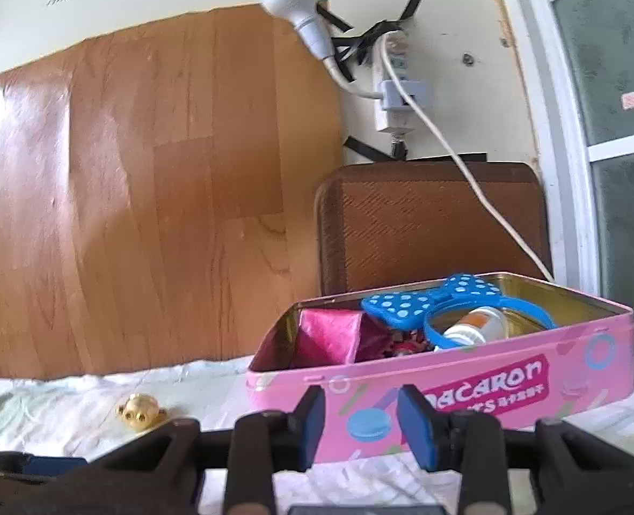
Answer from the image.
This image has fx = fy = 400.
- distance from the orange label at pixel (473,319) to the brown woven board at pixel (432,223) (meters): 0.215
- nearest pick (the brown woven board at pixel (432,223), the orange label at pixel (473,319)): orange label
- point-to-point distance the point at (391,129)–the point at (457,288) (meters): 0.249
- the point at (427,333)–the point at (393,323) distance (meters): 0.040
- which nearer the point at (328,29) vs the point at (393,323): point at (393,323)
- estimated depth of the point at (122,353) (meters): 0.542
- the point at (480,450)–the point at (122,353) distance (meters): 0.585
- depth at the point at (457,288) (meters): 0.432
